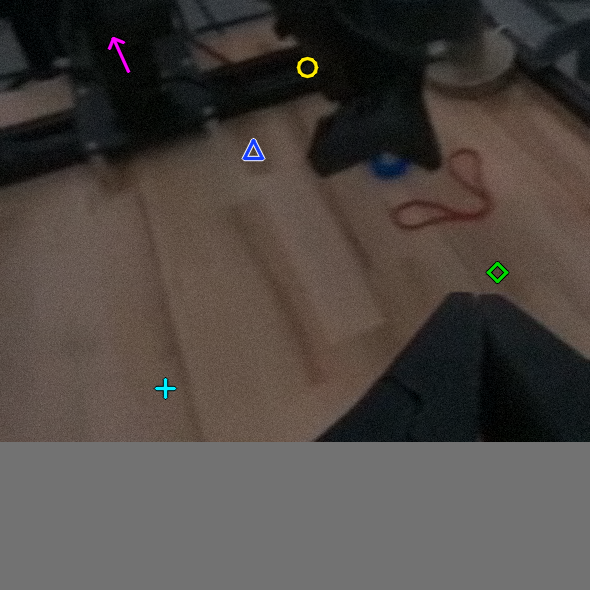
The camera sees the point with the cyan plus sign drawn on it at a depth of 0.462 m.
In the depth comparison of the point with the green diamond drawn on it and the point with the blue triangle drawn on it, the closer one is the point with the green diamond drawn on it.
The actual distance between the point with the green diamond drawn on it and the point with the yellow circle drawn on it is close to 0.332 m.
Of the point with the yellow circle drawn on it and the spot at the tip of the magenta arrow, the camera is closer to the spot at the tip of the magenta arrow.
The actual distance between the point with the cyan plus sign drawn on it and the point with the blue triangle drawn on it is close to 0.257 m.
